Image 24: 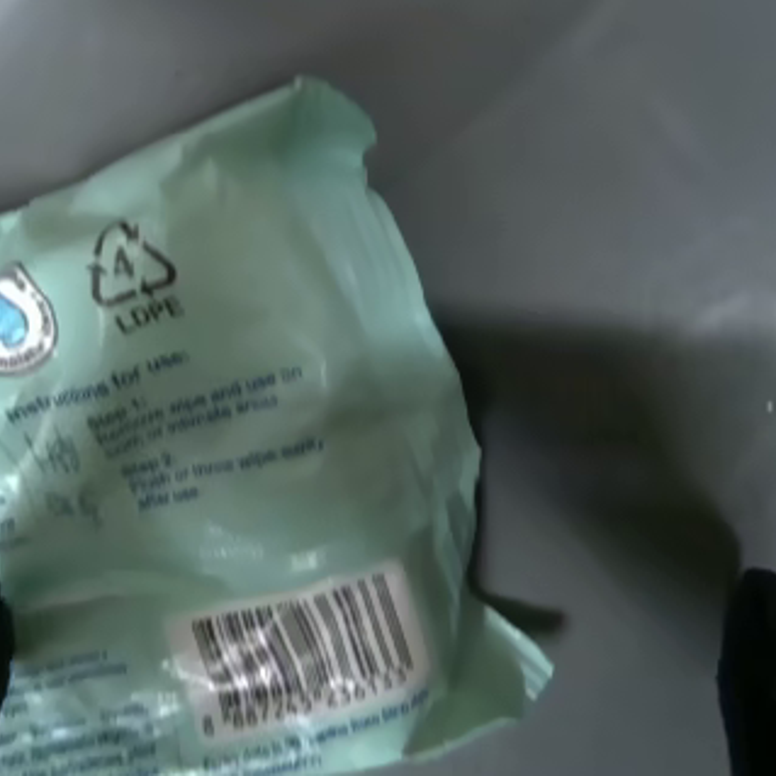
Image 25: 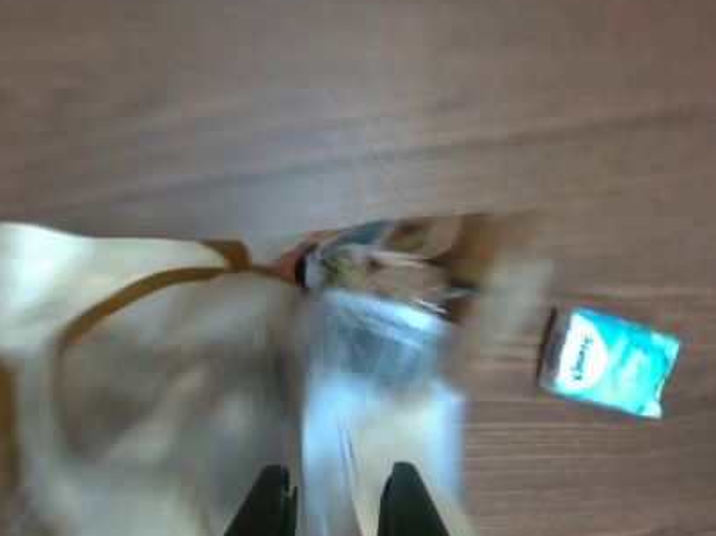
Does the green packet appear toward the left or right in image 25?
right
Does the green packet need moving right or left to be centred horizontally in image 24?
right
